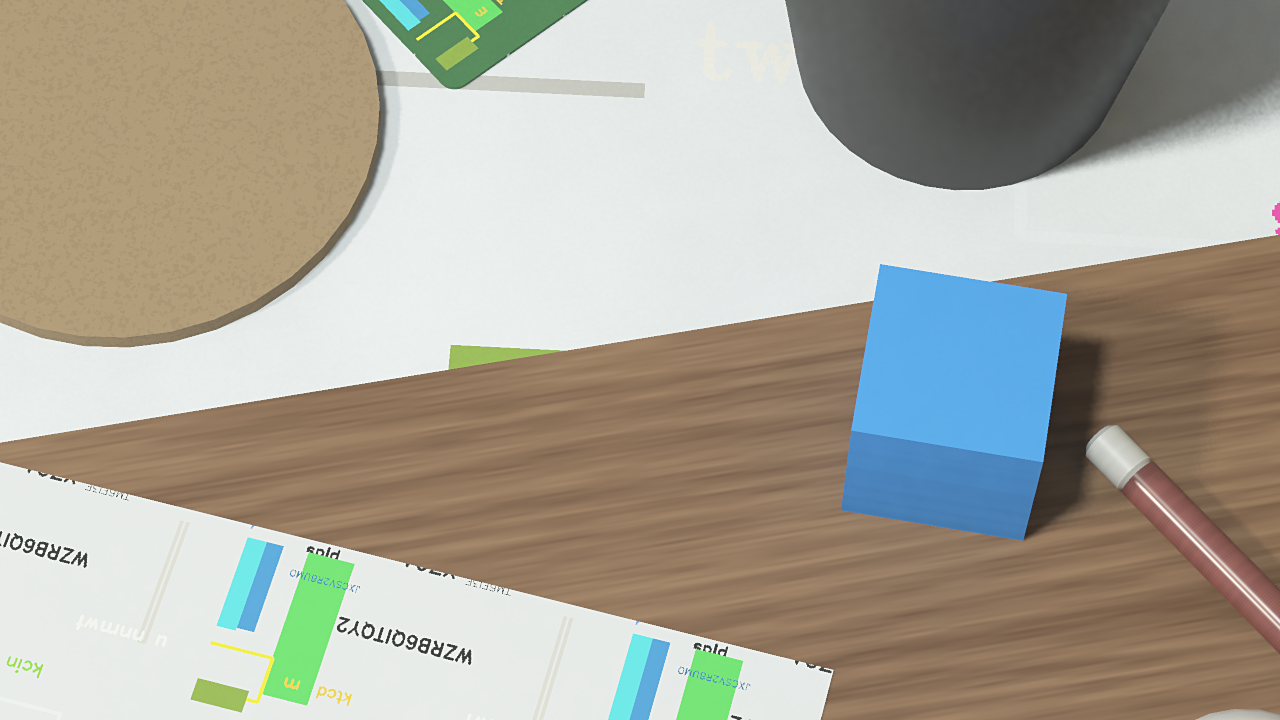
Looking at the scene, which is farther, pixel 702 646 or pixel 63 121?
pixel 63 121

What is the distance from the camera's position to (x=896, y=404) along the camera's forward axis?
0.553 metres

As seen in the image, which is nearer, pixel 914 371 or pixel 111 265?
pixel 914 371

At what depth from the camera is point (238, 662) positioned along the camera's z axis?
0.567 m

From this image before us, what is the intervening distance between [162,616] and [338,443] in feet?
0.147

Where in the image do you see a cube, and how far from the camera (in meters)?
(953, 402), 0.553 meters

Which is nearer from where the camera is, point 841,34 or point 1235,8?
point 841,34

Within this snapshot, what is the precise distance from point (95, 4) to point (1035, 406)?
0.202 metres

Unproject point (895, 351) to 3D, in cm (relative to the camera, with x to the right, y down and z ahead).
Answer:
(4.4, -0.1, 55.8)

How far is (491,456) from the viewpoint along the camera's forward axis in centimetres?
58.5

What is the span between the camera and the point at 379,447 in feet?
1.922

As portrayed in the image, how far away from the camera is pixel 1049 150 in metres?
0.601

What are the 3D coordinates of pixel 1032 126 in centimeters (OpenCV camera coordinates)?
(7.1, -4.2, 58.5)

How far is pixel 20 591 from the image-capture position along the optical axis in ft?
1.880

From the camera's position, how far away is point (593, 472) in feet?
1.914

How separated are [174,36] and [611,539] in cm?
13.3

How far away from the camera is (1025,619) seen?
570mm
